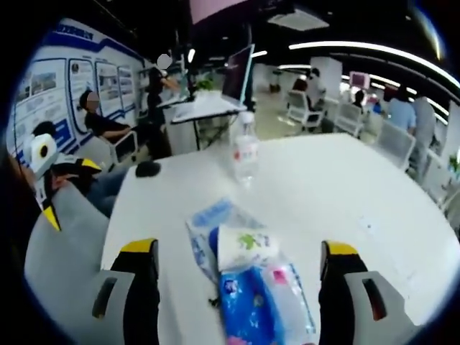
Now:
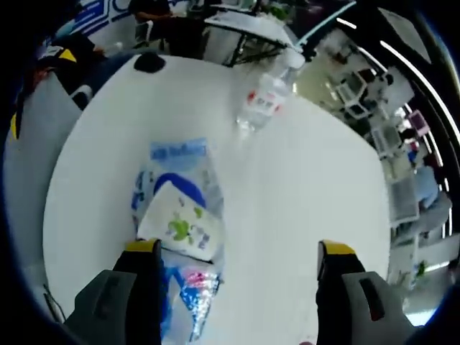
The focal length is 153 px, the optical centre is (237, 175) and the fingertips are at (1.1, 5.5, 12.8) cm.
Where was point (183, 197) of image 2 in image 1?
[237, 228]
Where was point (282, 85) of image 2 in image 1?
[250, 137]
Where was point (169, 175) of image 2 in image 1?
[216, 228]
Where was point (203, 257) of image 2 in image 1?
[272, 253]
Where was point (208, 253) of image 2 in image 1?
[274, 247]
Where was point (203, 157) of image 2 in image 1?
[232, 207]
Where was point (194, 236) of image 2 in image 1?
[258, 240]
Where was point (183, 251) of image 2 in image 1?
[257, 257]
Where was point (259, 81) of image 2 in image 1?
[236, 142]
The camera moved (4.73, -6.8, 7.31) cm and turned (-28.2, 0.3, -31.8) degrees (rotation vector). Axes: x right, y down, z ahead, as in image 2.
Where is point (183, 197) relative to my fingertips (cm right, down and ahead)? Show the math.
Match in image 1: (237, 228)
Lens distortion: small
Without the rotation = (237, 228) rotated by (28.2, -0.3, 31.8) degrees = (230, 146)
Parallax in y = 146 - 197 = -51 px
Pixels from centre = 146 - 175 = -29 px
Depth = (focal length * move down - pixels from centre * move ahead) / parallax = (153 * (-6.8) - (-29) * 7.31) / (-51) = (-1040.4 - (-211.99)) / (-51) = -828.41 / (-51) = 16.2 cm
Right of the camera: about -6.0 cm
Down from the camera: about 2.4 cm
From the fingertips = (right, down, depth) - fingertips = (-6.0, 2.4, 16.2) - (1.1, 5.5, 12.8) = (-7.1, -3.1, 3.4) cm
Between the fingers? no
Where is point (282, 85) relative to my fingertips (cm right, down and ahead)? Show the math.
Match in image 1: (250, 137)
Lens distortion: too large to triangulate
Estimated depth: about 18.5 cm
Right of the camera: about 6.5 cm
Down from the camera: about -13.1 cm
From the fingertips = (right, down, depth) - fingertips = (6.5, -13.1, 18.5) - (1.1, 5.5, 12.8) = (5.4, -18.6, 5.7) cm
Between the fingers? no
